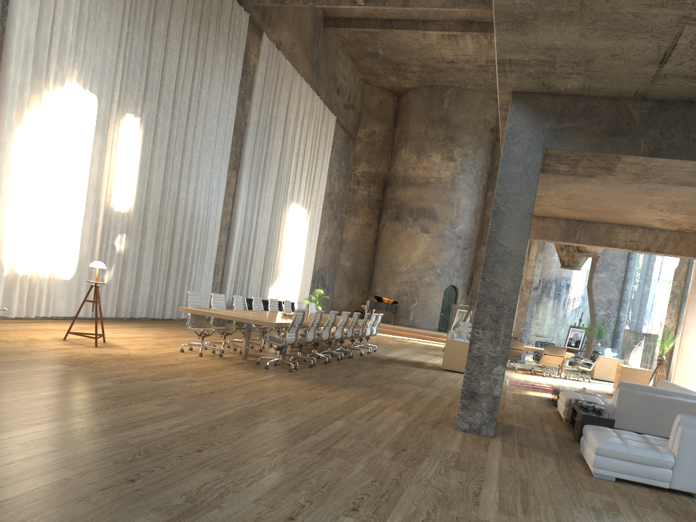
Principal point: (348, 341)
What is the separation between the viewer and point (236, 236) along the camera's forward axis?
718 inches

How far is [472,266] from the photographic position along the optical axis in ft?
95.2

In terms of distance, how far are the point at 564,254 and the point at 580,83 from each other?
17.2 meters

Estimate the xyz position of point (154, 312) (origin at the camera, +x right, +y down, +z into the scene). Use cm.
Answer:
(-477, -71, 1473)

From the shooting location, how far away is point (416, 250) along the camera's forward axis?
92.1 feet

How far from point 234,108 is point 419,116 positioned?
1357 centimetres

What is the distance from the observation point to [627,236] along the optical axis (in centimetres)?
1341

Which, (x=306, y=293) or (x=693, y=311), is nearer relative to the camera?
(x=693, y=311)

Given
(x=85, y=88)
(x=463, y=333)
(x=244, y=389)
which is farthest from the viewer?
(x=463, y=333)

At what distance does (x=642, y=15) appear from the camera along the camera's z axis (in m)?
4.67

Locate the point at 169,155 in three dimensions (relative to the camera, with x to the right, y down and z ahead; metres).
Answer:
(-4.23, -4.41, 14.18)

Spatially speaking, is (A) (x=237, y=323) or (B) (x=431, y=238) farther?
(B) (x=431, y=238)

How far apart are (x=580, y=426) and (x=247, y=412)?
3990 mm

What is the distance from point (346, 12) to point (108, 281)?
1491 centimetres

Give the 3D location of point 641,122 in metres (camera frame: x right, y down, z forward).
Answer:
(3.10, -2.32, 6.30)

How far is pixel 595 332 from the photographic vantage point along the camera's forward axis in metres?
19.7

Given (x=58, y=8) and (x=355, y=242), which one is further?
(x=355, y=242)

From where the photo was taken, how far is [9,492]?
3252mm

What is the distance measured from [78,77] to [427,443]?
965 cm

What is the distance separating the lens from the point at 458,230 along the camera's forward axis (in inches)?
1105

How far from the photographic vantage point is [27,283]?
1070 centimetres

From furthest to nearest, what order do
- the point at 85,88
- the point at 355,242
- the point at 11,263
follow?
the point at 355,242
the point at 85,88
the point at 11,263

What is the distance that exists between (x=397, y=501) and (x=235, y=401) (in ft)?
9.89
